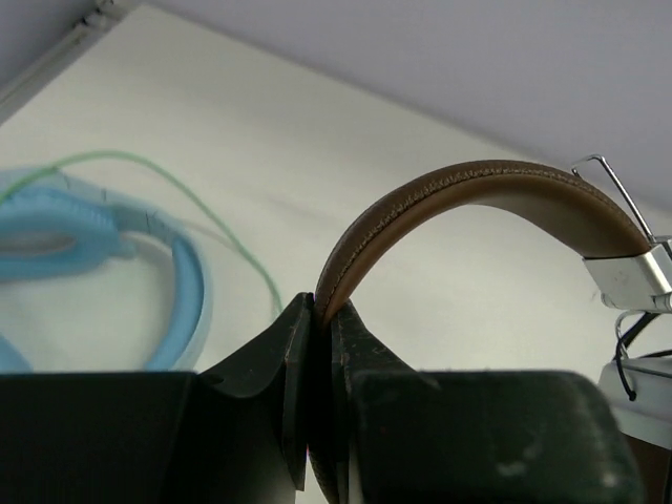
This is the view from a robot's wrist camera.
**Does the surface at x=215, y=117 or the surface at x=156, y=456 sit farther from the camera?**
the surface at x=215, y=117

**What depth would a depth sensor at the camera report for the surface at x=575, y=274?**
472mm

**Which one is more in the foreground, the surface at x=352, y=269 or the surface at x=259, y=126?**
the surface at x=352, y=269

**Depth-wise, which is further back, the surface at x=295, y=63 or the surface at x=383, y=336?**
the surface at x=295, y=63

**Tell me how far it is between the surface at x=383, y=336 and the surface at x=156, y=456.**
355mm

